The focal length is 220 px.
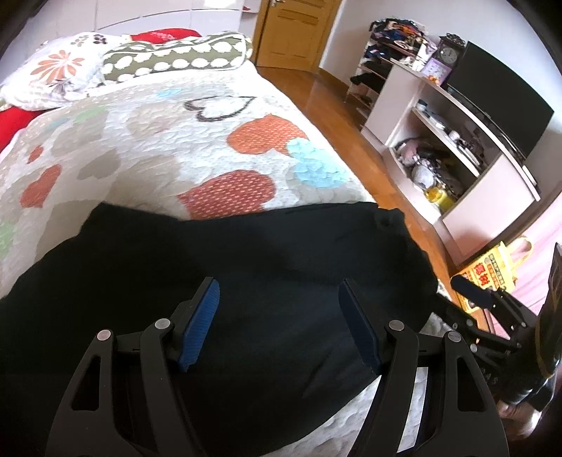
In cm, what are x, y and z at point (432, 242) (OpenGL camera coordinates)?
(89.0, -6.8, -101.5)

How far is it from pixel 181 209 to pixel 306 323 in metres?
0.15

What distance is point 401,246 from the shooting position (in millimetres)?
198

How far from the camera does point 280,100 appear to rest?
369 mm

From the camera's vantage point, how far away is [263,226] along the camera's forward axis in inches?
7.15

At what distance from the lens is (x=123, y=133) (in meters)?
0.24

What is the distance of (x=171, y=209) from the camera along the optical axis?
0.19 m

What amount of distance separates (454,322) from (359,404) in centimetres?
10.0

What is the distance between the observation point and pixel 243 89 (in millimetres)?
362

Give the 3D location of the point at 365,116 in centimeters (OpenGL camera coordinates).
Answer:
(79.4, 103.6, -167.1)

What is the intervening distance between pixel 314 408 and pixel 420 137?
5.530 ft

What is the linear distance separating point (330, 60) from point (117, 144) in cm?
299.2

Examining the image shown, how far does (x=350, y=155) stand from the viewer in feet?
4.16

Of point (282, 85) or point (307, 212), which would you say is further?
point (282, 85)

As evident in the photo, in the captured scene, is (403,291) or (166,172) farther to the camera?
(166,172)

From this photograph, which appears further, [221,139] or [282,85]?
[282,85]

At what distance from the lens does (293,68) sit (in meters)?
2.28
